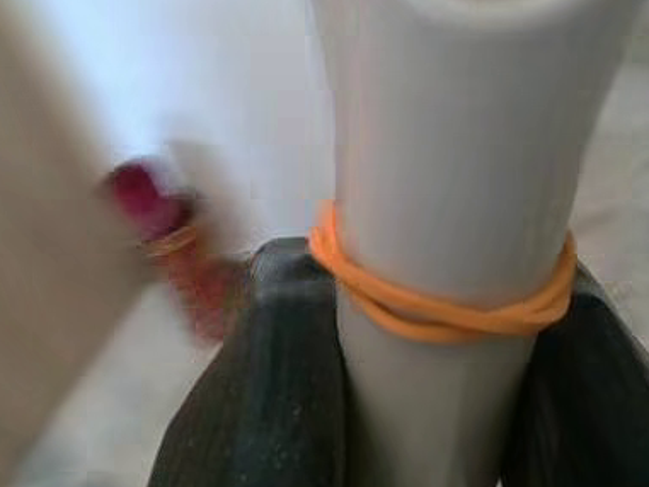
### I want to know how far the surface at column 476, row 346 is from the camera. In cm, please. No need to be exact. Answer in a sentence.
The depth of the surface at column 476, row 346 is 6 centimetres.

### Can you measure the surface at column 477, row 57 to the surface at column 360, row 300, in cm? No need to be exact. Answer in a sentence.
The surface at column 360, row 300 lies at a distance from the surface at column 477, row 57 of about 3 centimetres.

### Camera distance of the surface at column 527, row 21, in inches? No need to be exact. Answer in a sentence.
The z-distance from the camera to the surface at column 527, row 21 is 3 inches.

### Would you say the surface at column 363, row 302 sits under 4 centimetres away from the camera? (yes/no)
No

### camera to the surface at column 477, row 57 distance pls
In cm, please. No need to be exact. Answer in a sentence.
Along the camera's viewing axis, the surface at column 477, row 57 is 7 centimetres out.

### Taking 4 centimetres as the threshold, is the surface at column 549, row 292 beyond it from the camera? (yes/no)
Yes

